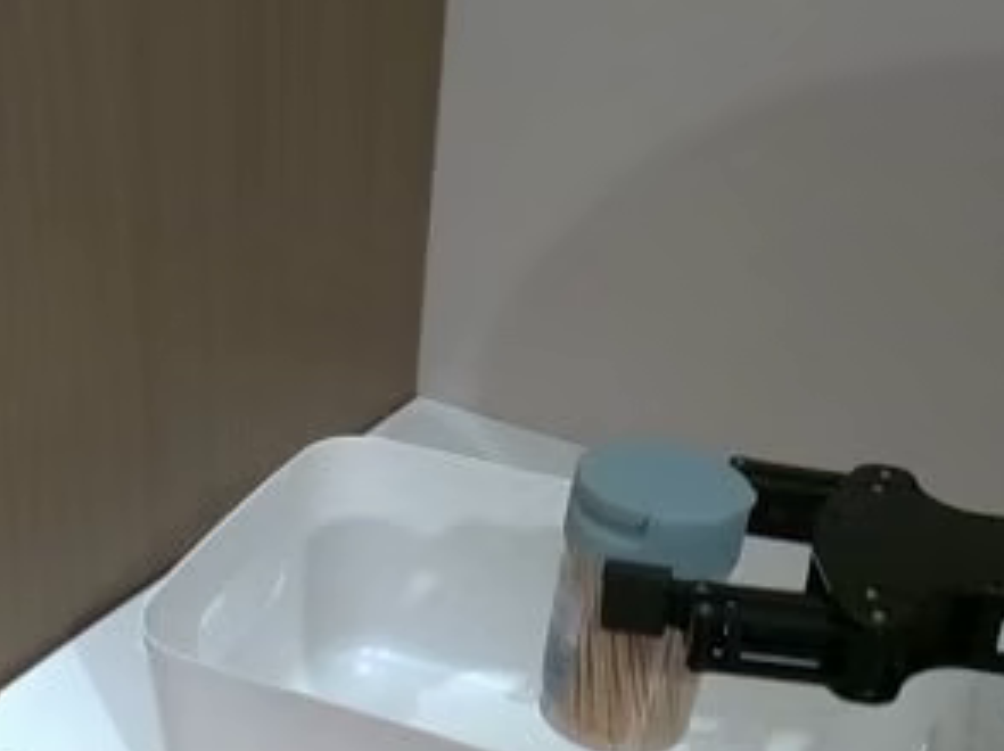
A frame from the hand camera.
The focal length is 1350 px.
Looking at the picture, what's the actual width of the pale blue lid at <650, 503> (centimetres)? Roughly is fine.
~5 centimetres.
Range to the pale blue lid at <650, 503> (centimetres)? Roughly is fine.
~36 centimetres.
